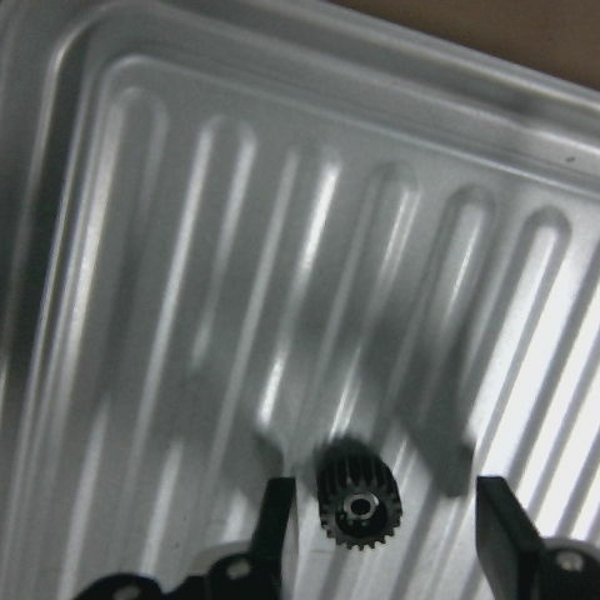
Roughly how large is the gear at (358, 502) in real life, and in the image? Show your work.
True size ~ 2.3 cm
Opposite edges: (352, 454), (365, 545)
Size in the image = sqrt((365 - 352)**2 + (545 - 454)**2) = 92 px
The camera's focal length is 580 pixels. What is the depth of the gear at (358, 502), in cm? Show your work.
Depth = focal length * true size / size in the image = 580 * 2.3 / 92 = 14.5 cm
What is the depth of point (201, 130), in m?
0.134
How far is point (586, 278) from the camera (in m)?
0.149
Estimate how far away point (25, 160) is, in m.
0.130
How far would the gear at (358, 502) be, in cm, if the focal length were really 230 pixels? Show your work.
Depth = focal length * true size / size in the image = 230 * 2.3 / 92 = 5.8 cm
